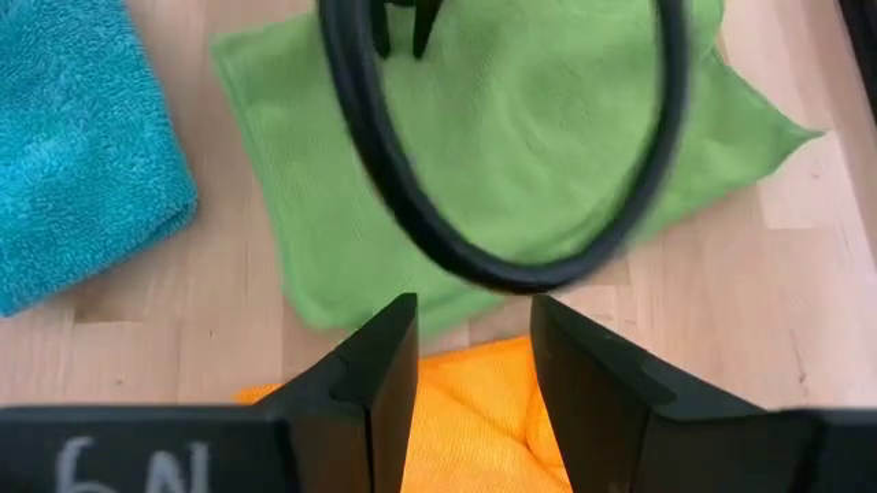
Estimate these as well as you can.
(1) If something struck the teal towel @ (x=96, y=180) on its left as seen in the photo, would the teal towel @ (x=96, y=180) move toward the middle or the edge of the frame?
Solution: the middle
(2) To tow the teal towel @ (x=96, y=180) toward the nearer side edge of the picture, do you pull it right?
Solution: no
